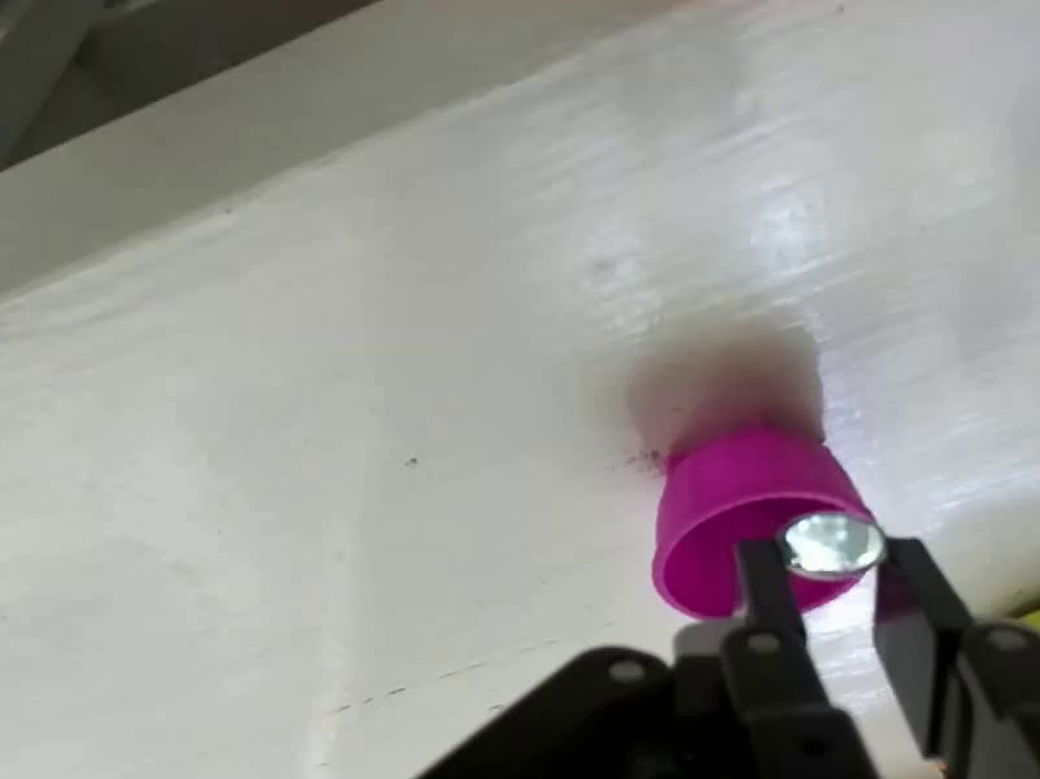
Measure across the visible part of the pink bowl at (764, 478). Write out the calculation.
Actual size ≈ 5.4 cm
Edges: (652, 572), (826, 449)
Size in pixels = √((826 - 652)² + (572 - 449)²) = 213 px
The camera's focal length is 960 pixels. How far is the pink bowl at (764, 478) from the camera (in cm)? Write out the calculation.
Depth = focal length × actual size / size in pixels = 960 × 5.4 / 213 = 24.3 cm
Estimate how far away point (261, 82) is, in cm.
21.1
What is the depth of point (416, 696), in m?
0.338
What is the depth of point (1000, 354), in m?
0.249
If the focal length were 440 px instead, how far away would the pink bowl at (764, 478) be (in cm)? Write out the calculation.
Depth = focal length × actual size / size in pixels = 440 × 5.4 / 213 = 11.2 cm
